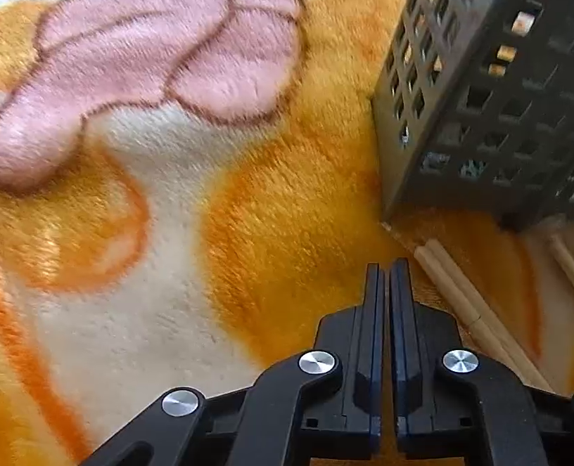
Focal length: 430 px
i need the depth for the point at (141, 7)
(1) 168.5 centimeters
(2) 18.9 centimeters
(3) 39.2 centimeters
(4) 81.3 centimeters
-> 2
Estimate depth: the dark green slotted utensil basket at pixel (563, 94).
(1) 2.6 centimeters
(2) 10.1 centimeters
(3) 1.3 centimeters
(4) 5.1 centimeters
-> 2
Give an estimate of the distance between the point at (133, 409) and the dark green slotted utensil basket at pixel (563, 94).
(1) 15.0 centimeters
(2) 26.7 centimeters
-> 1
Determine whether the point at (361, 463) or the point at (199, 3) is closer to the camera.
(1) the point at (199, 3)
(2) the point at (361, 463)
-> 2
